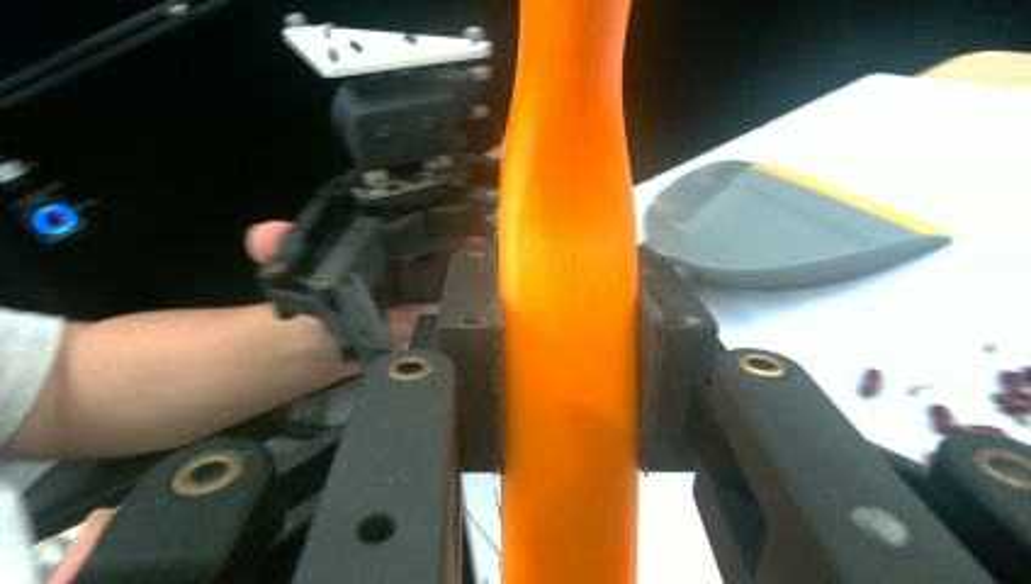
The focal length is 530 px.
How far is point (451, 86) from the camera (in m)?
0.22
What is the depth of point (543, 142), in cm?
8.0
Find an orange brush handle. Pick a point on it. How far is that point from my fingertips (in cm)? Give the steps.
Where the fingertips would meet: pixel (556, 322), depth ~ 11.2 cm
Orange brush handle: pixel (567, 242), depth ~ 7.9 cm
Ahead = object depth - fingertip depth = 7.9 - 11.2 = -3.3 cm
Right of the fingertips ~ -0.1 cm
Down from the fingertips ~ -1.4 cm
Total distance = sqrt(ahead**2 + right**2 + down**2) = sqrt((-3.3)**2 + (-0.1)**2 + (-1.4)**2) = 3.6 cm
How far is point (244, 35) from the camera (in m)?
0.76
